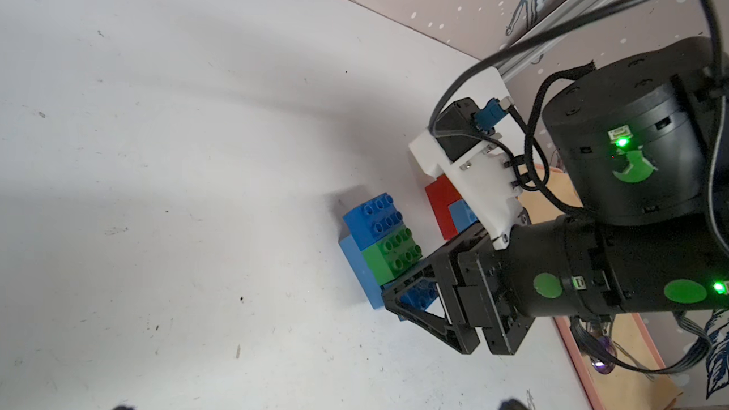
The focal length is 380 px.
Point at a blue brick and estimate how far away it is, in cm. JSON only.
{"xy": [373, 220], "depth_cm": 32.8}
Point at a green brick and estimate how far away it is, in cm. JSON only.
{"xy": [392, 256], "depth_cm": 32.2}
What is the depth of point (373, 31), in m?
0.560
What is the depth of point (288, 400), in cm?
25.7
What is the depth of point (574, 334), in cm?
49.6
